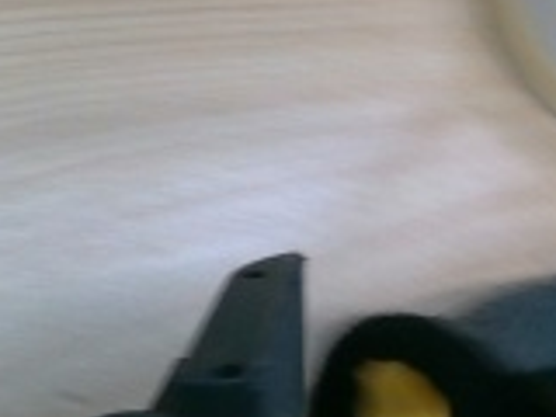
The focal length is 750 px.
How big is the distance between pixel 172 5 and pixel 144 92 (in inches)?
0.86

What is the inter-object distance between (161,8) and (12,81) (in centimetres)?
3.4

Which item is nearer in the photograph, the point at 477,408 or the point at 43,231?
the point at 477,408

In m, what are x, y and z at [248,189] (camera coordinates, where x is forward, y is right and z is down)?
(0.146, -0.005, -0.003)

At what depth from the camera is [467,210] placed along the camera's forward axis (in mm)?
163

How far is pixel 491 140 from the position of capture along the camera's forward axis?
0.174 m

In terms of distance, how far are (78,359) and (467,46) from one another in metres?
0.119

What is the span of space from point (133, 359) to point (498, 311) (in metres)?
0.074

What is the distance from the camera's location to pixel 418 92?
0.172 m

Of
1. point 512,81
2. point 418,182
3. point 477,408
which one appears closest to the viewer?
point 477,408

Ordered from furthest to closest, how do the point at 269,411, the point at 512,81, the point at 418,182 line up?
the point at 512,81 → the point at 418,182 → the point at 269,411

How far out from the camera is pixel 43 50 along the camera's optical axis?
5.61 inches

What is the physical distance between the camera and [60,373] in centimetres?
12.0

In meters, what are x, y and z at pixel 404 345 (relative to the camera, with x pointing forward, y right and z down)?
(0.117, 0.020, 0.022)

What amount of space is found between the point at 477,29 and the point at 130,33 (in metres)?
0.088

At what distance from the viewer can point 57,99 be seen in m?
0.140

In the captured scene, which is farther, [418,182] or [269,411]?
[418,182]

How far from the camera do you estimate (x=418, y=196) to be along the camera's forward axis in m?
0.160

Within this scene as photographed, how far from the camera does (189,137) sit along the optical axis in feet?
0.479

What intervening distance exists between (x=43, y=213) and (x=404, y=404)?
2.70 inches

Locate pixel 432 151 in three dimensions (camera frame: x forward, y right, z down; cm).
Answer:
(16.7, 3.5, -1.3)

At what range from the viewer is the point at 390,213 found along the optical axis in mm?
155

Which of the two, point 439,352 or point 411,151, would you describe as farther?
point 411,151
